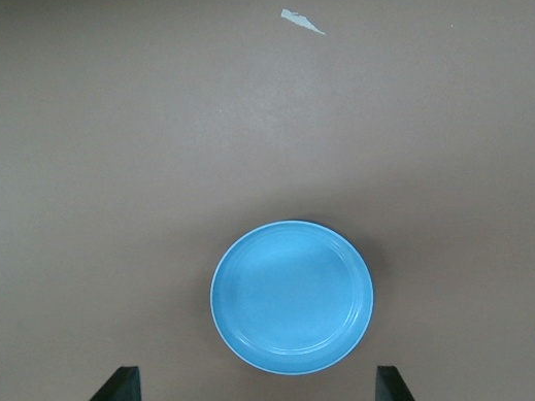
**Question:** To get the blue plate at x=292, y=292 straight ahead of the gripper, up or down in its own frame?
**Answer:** down

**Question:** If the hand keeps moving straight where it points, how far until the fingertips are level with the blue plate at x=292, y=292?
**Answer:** 335 millimetres

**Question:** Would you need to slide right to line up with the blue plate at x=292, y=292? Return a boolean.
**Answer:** true

